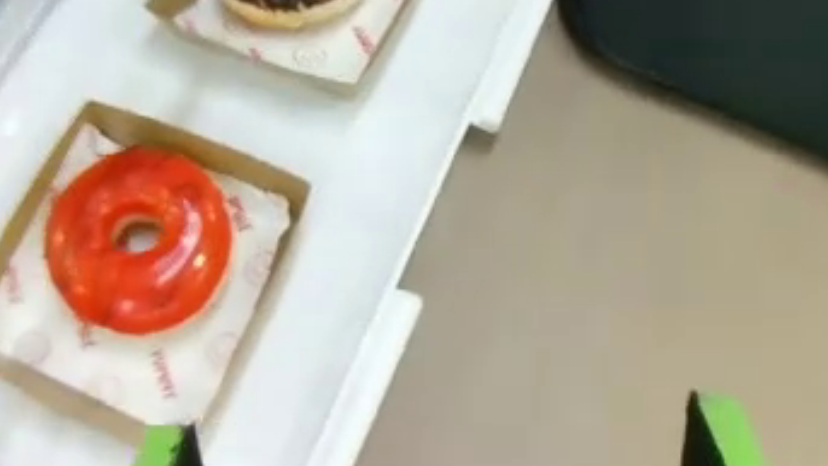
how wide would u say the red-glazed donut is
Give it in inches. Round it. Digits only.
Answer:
4
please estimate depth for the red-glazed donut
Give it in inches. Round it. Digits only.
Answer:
15
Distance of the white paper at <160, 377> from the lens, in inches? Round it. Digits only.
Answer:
16
